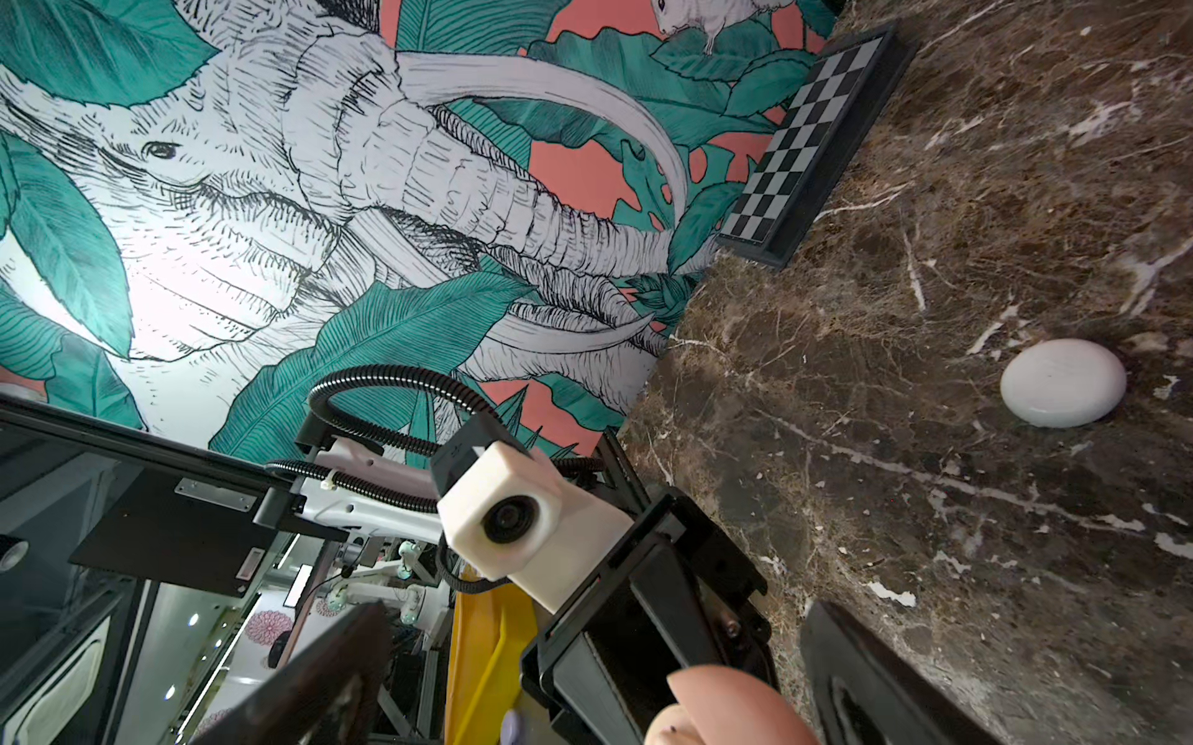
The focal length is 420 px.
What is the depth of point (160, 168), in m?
0.525
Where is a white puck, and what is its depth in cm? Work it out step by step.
Position in the image: (1062, 382)
Edge pixels: (1063, 338), (1063, 428)
Span in pixels = 428 - 338 = 90 px
True span ≈ 4.9 cm
Distance = focal length * true span / span in pixels = 420 * 4.9 / 90 = 22.9 cm
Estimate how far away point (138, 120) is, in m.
0.504
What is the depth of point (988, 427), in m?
0.276
